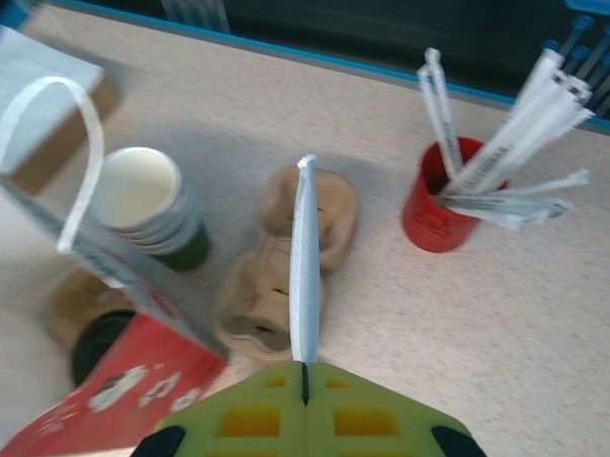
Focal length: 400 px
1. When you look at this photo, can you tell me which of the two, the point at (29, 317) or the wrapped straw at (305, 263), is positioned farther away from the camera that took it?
the point at (29, 317)
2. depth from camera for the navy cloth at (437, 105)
not visible
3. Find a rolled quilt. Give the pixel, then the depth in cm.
no rolled quilt in this image
